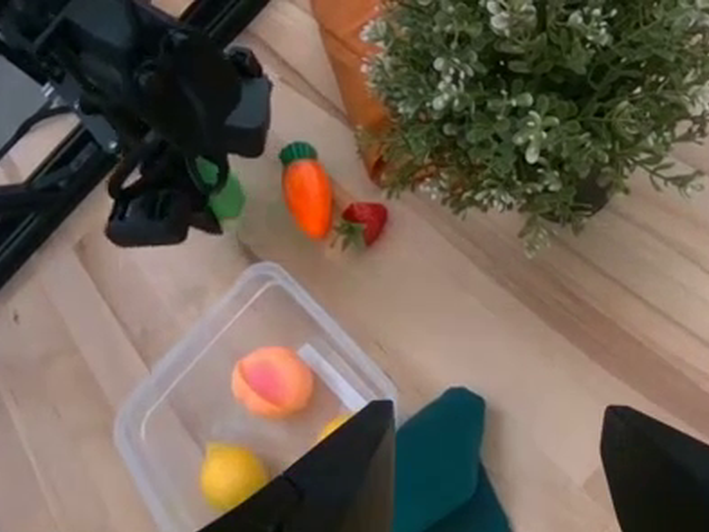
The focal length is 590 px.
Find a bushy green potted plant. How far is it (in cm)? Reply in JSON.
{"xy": [545, 96], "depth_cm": 25.0}
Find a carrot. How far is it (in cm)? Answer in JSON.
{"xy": [305, 177], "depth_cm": 47.5}
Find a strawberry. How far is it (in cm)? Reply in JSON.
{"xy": [365, 215], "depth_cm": 45.7}
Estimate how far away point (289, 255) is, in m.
0.50
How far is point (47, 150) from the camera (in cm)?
68.4
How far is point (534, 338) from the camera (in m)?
0.40
